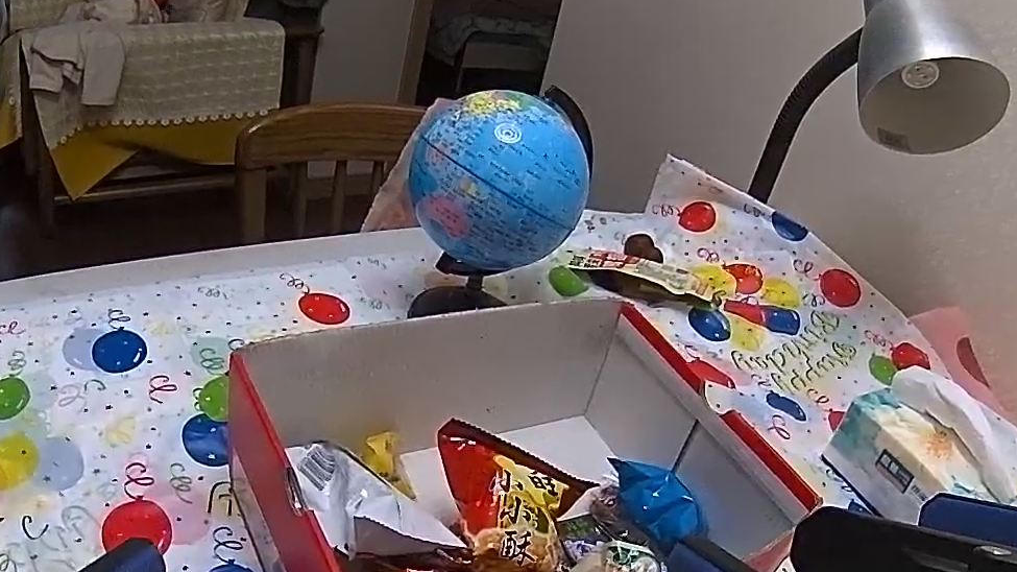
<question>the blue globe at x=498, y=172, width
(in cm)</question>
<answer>roughly 13.6 centimeters</answer>
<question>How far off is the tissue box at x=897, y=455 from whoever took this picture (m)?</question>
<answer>The tissue box at x=897, y=455 sits about 0.535 meters away.</answer>
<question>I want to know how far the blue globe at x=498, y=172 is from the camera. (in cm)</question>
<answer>53.9 centimeters from the camera.</answer>
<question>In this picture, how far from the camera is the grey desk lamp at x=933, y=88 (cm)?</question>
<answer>About 53.8 centimeters from the camera.</answer>
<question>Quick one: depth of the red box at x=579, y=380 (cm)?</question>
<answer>Its depth is about 57.7 centimeters.</answer>
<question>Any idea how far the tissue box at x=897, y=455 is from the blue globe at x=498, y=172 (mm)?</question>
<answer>It's about 386 millimeters.</answer>
